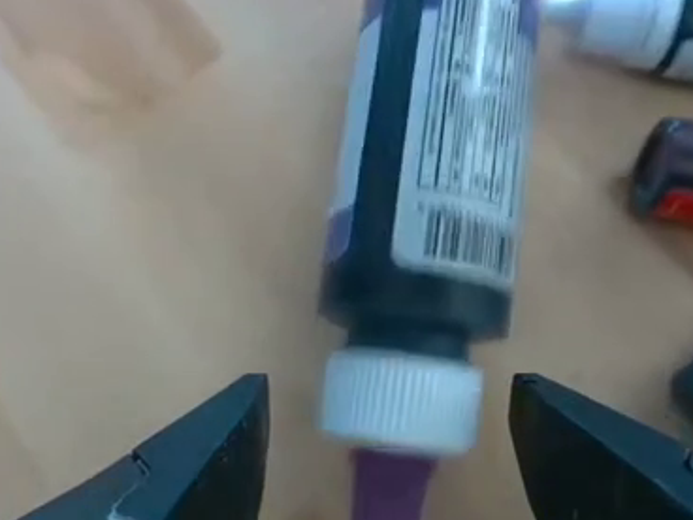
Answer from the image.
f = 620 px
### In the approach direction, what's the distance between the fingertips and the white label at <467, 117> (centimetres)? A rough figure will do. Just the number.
1

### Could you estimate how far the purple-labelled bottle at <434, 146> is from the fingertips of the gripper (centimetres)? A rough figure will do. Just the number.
5

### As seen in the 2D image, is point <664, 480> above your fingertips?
Nope.

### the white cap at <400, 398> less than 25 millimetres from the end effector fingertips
Yep.

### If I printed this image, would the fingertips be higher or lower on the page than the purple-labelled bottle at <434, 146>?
Lower.

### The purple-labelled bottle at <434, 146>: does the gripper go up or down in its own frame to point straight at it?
up

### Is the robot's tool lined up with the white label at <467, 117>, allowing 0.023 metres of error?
Nope.

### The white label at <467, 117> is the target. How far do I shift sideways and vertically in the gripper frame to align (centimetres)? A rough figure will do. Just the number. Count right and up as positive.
[1, 5]

